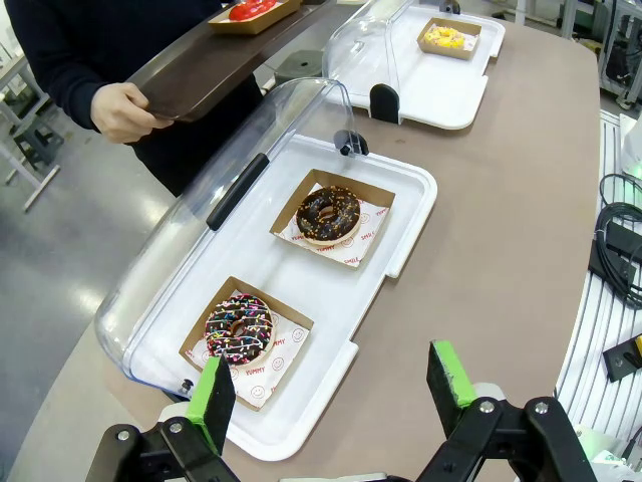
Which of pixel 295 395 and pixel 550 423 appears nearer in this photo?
pixel 550 423

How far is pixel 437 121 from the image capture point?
0.571 meters

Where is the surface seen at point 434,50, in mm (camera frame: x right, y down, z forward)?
(250, -428, 691)

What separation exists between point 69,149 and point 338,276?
3154mm

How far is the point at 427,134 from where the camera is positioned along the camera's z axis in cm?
59.4

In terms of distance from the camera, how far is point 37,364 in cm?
157.4

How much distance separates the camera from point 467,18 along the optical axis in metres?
0.742

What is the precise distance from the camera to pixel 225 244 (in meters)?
0.545

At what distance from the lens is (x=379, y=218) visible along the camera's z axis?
1.649 feet

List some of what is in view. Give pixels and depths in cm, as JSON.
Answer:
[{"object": "sprinkled donut", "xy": [239, 328], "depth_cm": 43.8}]

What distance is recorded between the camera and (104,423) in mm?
1328

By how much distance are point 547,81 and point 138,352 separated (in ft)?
2.829

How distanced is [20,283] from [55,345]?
2.422 ft

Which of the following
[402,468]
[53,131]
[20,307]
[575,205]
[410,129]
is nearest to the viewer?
[402,468]

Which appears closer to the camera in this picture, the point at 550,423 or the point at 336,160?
the point at 550,423

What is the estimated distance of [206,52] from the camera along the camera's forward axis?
544 millimetres

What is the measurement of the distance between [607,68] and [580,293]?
2.046 m

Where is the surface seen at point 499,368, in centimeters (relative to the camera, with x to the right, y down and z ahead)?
(22.0, 15.1, 39.4)
